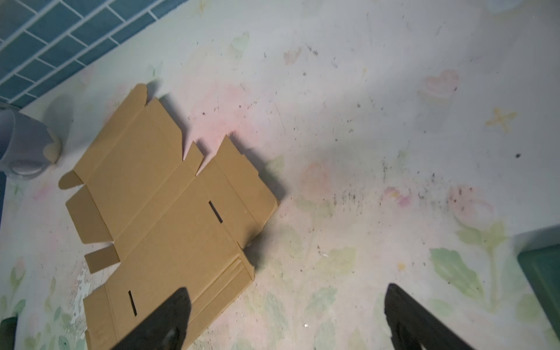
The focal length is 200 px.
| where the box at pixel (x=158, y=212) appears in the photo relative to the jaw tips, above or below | Above |
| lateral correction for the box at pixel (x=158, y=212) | Left: 0.211 meters |
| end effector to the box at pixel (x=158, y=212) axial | 0.217 meters |
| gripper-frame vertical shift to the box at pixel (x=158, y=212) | Down: 0.103 meters |
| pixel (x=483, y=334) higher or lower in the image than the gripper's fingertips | Lower |
